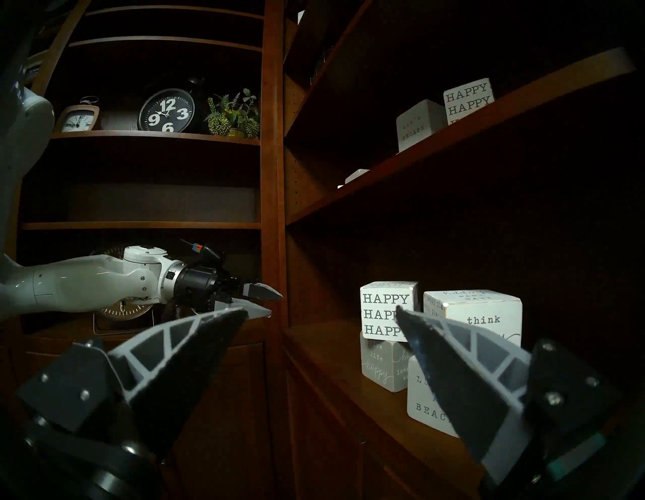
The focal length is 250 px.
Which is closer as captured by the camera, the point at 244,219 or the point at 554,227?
the point at 554,227

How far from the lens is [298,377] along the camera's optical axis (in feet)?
1.686

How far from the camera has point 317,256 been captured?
73.9 cm

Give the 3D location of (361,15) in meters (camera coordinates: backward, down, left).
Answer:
(-0.302, -0.333, -0.062)

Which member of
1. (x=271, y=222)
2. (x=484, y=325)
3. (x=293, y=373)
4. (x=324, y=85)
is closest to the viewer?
(x=484, y=325)

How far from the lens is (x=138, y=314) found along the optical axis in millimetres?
657

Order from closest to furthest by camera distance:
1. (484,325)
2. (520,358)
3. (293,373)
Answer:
(520,358)
(484,325)
(293,373)

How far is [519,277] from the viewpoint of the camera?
37.0 centimetres

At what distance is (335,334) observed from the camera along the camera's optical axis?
0.618 m

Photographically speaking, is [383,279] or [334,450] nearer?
[334,450]

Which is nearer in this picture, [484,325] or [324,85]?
[484,325]

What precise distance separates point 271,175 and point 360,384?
0.576m

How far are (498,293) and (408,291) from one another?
107 millimetres

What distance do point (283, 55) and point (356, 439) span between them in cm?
99.6

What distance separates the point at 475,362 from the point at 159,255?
48.4 centimetres

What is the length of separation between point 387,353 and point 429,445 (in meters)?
0.134

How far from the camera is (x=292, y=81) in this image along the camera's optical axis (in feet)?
2.430

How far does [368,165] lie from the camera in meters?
0.772

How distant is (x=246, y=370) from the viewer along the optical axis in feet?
2.192

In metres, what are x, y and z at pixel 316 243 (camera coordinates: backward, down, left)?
(-0.740, -0.008, 0.006)

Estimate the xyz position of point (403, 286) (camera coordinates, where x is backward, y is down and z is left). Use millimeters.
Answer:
(-323, 55, -114)

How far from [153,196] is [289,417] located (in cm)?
87.2

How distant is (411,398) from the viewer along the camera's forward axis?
268 millimetres
